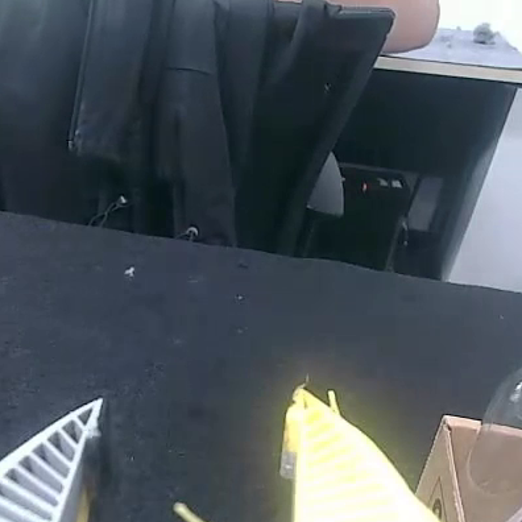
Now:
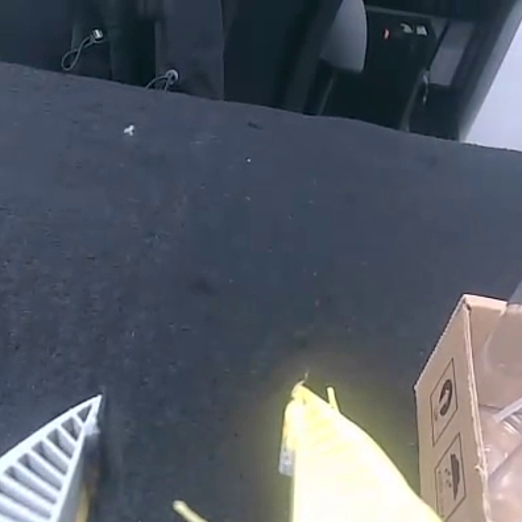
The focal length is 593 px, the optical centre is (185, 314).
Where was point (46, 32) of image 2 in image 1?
[57, 188]
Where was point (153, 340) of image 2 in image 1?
[152, 466]
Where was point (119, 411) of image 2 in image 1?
out of view
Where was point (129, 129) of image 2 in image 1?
[130, 271]
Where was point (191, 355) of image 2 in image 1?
[190, 480]
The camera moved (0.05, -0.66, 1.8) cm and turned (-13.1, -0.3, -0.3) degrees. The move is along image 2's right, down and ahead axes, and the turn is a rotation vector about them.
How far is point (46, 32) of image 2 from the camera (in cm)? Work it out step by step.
Match in image 1: (57, 188)
Lens distortion: small
Without the rotation = (57, 188) rotated by (13.1, 0.3, 0.3) degrees = (51, 36)
Parallax in x = 51 - 46 = 5 px, too small to triangulate
Depth by eye: about 63.7 cm
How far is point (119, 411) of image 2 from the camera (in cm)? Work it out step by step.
Match in image 1: out of view, so can't triangulate
Depth by eye: about 26.4 cm
